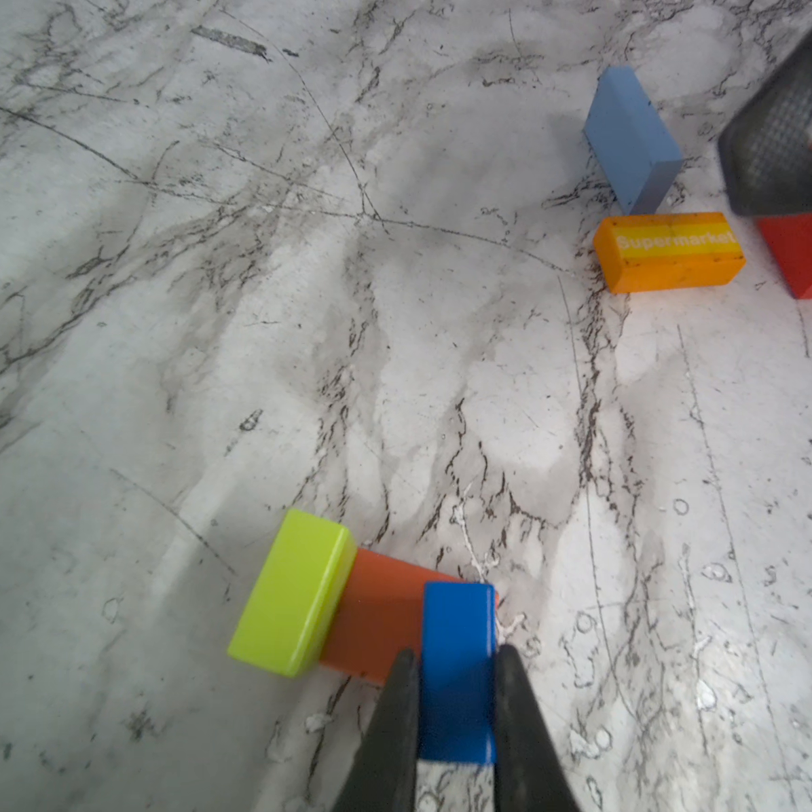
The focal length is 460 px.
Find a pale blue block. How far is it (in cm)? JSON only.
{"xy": [633, 138], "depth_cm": 20.2}
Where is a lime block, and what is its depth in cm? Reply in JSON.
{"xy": [292, 593], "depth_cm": 9.7}
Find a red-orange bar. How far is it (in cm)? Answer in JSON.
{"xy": [375, 622], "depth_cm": 12.3}
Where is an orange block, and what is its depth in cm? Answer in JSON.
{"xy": [670, 250], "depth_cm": 19.1}
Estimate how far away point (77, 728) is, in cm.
12.1
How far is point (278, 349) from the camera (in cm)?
17.1
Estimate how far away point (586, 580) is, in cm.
14.9
